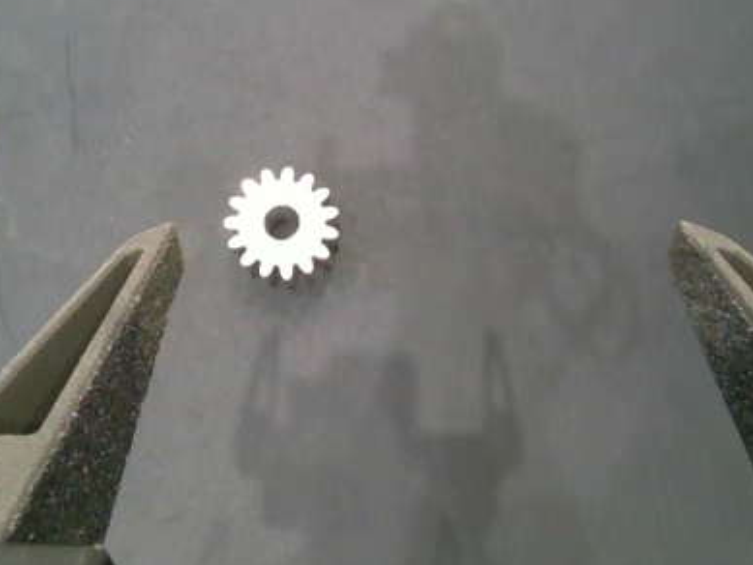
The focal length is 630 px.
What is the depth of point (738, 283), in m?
0.103
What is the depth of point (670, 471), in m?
0.297
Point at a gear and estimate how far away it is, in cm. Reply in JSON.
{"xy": [283, 223], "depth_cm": 29.8}
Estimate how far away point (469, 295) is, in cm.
30.5
